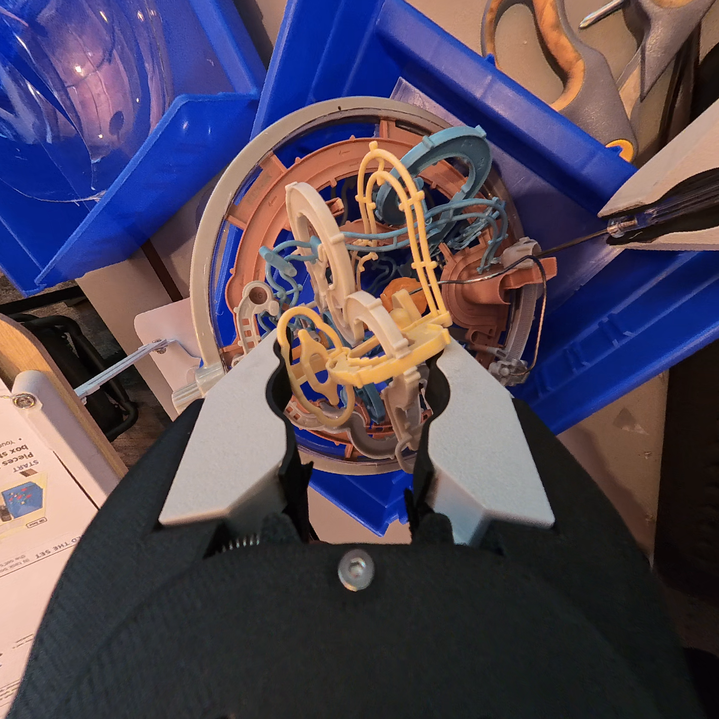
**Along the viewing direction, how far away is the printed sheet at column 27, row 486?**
About 23.1 cm

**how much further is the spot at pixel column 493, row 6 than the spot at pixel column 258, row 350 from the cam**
About 5.1 cm

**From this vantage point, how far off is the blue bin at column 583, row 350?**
About 17.6 cm

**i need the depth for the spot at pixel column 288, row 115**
About 13.8 cm

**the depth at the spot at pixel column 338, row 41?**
About 14.4 cm

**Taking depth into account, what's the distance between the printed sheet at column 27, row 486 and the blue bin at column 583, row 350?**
About 40.3 cm

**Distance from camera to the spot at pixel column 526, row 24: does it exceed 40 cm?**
No

